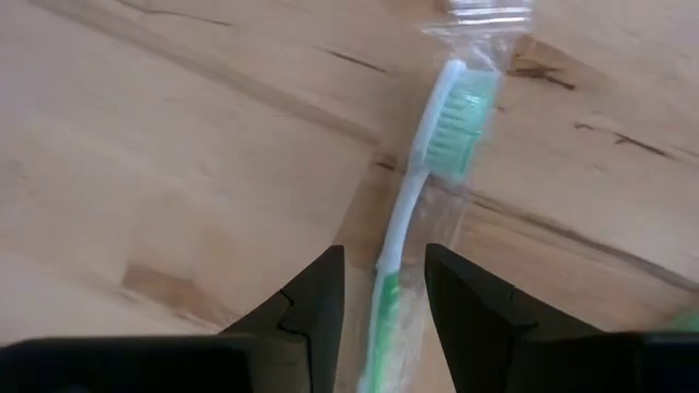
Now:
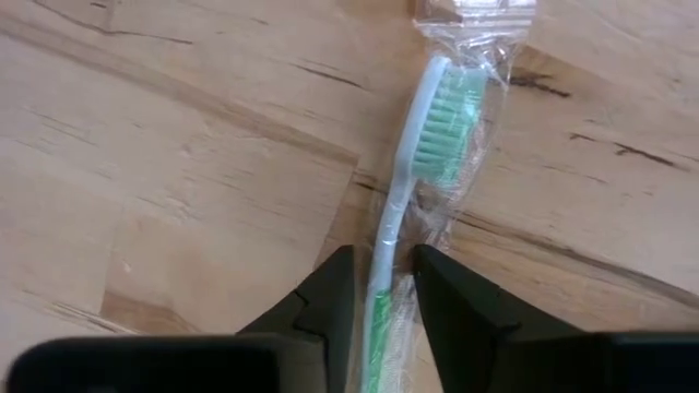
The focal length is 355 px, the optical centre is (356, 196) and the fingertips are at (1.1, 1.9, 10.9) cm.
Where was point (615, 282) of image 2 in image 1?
[612, 263]
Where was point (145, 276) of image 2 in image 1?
[169, 251]
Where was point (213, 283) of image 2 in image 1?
[235, 258]
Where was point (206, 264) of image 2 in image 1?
[229, 239]
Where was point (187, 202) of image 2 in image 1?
[213, 178]
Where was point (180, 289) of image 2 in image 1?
[202, 264]
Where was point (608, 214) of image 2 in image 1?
[607, 199]
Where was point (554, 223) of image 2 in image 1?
[558, 206]
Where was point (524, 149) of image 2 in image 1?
[532, 135]
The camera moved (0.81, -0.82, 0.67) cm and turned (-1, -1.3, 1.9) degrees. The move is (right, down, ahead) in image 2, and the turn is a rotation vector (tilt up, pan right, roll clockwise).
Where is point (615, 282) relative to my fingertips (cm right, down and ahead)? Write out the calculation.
In image 1: (612, 263)
Lens distortion: small
Corrected for the turn = (612, 263) rotated by (1, 1.3, -1.9) degrees = (626, 249)
Shift in y = 249 − 282 = -33 px
Pixels from centre = 249 − 196 = 53 px
Depth = (focal length × move down − pixels from centre × move ahead) / shift = (355 × (-0.82) − 53 × 0.67) / (-33) = (-291.1 − 35.51) / (-33) = -326.61 / (-33) = 9.9 cm
Right of the camera = (x − centre x) × depth / focal length = (615 − 356) × 9.9 / 355 = 7.2 cm
Down from the camera = (y − centre y) × depth / focal length = (282 − 196) × 9.9 / 355 = 2.4 cm
From the fingertips = (right, down, depth) − fingertips = (7.2, 2.4, 9.9) − (1.1, 1.9, 10.9) = (6.1, 0.5, -1.0) cm
Between the fingers? no
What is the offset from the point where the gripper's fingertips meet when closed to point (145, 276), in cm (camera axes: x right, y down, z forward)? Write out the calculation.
In image 1: (169, 251)
Lens distortion: small
Corrected for the turn = (169, 251) rotated by (1, 1.3, -1.9) degrees = (181, 250)
Shift in x = 181 − 145 = 36 px
Pixels from centre = 181 − 356 = -175 px
Depth = (focal length × move right − pixels from centre × move ahead) / shift = (355 × 0.81 − (-175) × 0.67) / 36 = (287.55 − (-117.25)) / 36 = 404.8 / 36 = 11.2 cm
Right of the camera = (x − centre x) × depth / focal length = (145 − 356) × 11.2 / 355 = -6.7 cm
Down from the camera = (y − centre y) × depth / focal length = (276 − 196) × 11.2 / 355 = 2.5 cm
From the fingertips = (right, down, depth) − fingertips = (-6.7, 2.5, 11.2) − (1.1, 1.9, 10.9) = (-7.8, 0.6, 0.3) cm
Between the fingers? no
